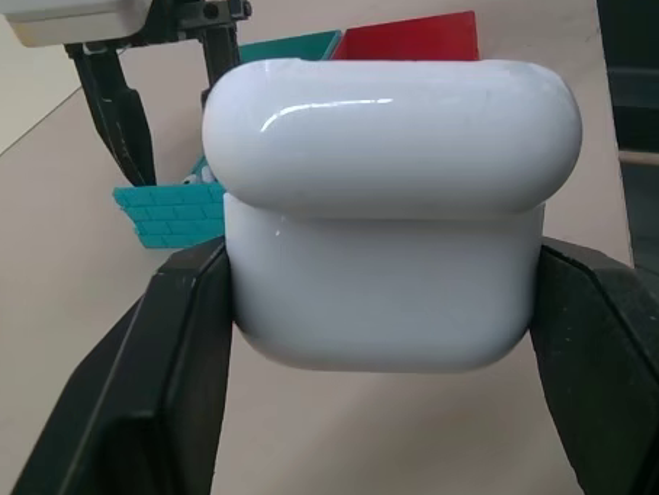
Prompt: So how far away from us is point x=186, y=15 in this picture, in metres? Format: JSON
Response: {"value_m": 0.195}

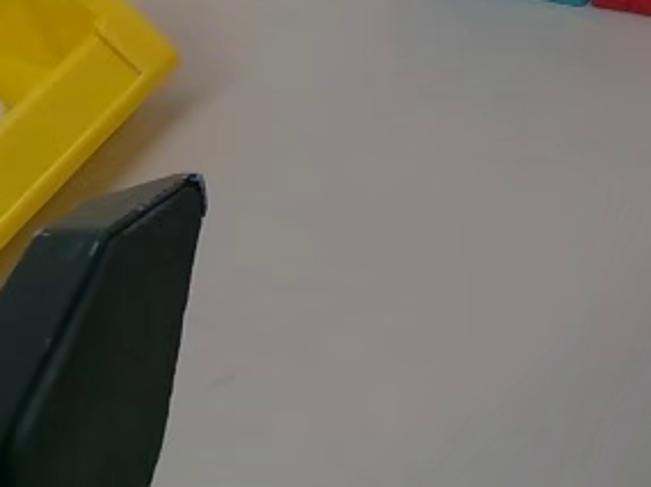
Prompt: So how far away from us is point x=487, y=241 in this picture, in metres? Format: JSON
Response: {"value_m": 0.265}

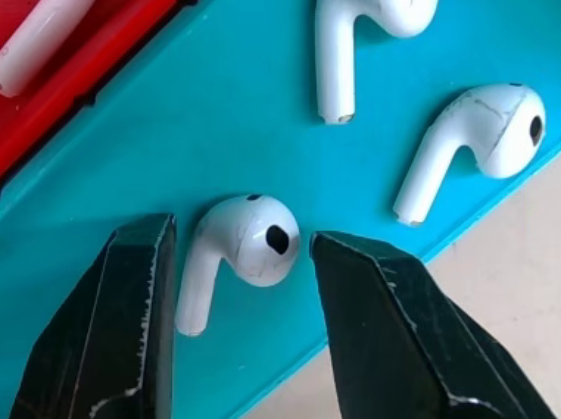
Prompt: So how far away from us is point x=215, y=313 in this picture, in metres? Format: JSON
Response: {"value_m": 0.111}

